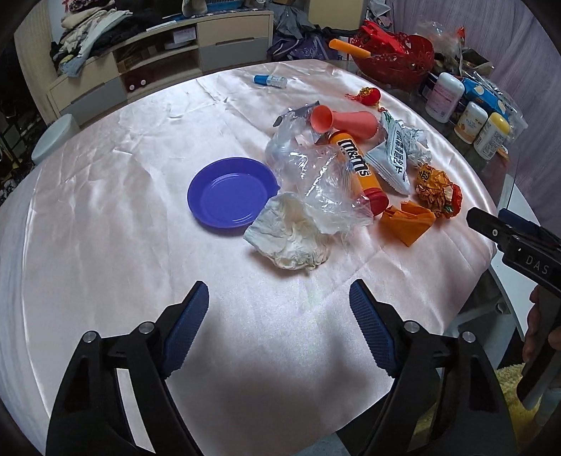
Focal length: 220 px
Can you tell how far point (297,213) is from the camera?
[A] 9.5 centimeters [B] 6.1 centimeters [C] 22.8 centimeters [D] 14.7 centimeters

[D] 14.7 centimeters

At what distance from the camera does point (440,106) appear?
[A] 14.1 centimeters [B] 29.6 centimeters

[B] 29.6 centimeters

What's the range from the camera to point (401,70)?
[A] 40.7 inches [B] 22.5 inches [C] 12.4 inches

[C] 12.4 inches

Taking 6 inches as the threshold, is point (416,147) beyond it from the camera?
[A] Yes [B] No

[A] Yes

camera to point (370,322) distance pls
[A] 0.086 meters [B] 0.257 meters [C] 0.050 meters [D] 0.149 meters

[A] 0.086 meters

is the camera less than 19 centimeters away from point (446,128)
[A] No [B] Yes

[A] No

